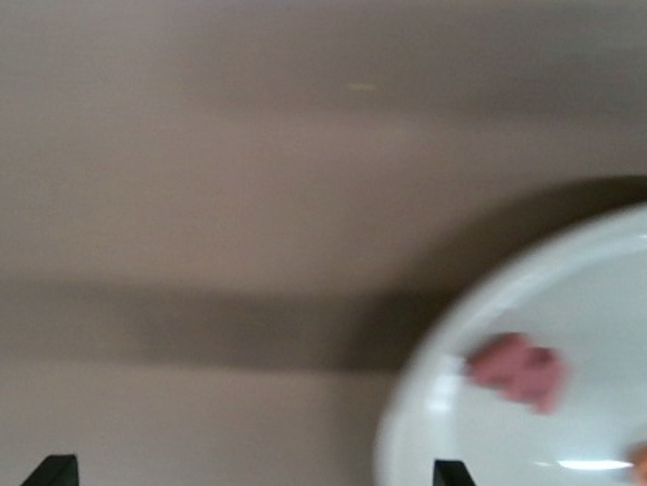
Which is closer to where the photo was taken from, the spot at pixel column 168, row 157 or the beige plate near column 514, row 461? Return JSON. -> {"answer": "spot at pixel column 168, row 157"}
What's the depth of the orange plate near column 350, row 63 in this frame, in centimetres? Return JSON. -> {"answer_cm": null}
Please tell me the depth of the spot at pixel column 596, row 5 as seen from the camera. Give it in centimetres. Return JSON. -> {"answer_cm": 17.7}
